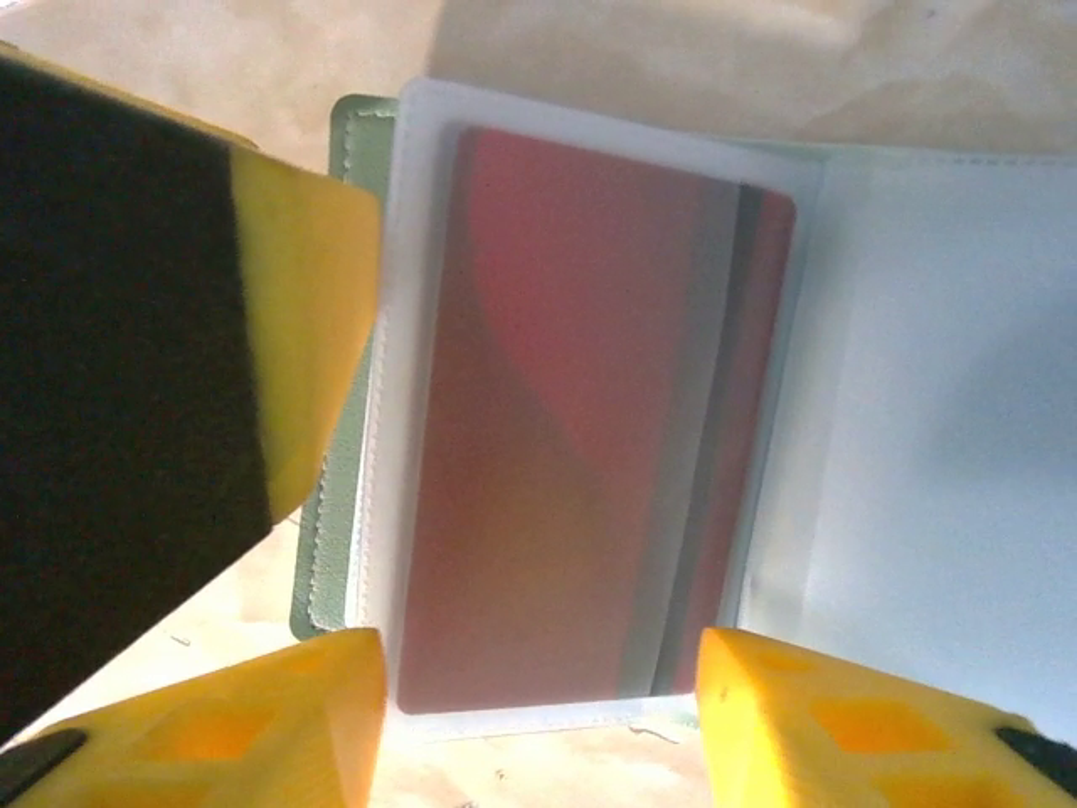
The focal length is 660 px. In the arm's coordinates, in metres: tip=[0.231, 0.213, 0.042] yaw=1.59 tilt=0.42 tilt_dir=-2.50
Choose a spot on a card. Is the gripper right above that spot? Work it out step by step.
Card: at (572, 421)
Spot straight below the gripper: (549, 650)
Gap right in the picture ≈ 0.003 m
Gap up in the picture ≈ 0.034 m
Picture right, in the arm's axes = (cos(yaw), sin(yaw)) = (cos(1.59), sin(1.59)) = (-0.019, 1.000)
Picture up, in the arm's axes = (-sin(yaw), cos(yaw)) = (-1.000, -0.019)
Move = gap right × picture right + gap up × picture up = 0.003 × (-0.019, 1.000) + 0.034 × (-1.000, -0.019) = (-0.034, 0.002) m
Goal = tip + move = (0.231, 0.213) + (-0.034, 0.002) = (0.197, 0.215) m
Distance to move = √((-0.034)² + 0.002²) = 0.034 m
Lined up (within 0.02 m)? 0.034 ≥ 0.02, so no
